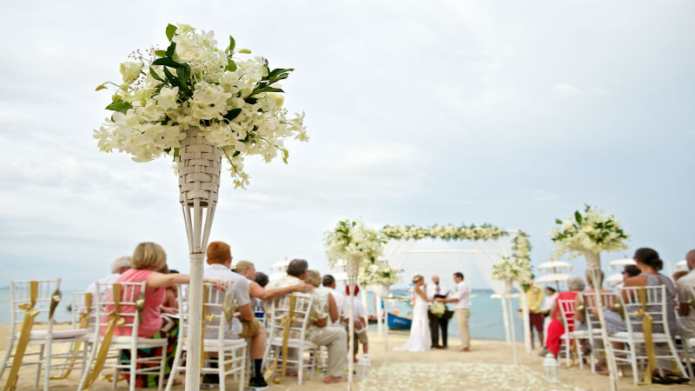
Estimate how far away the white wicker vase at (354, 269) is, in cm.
477.7
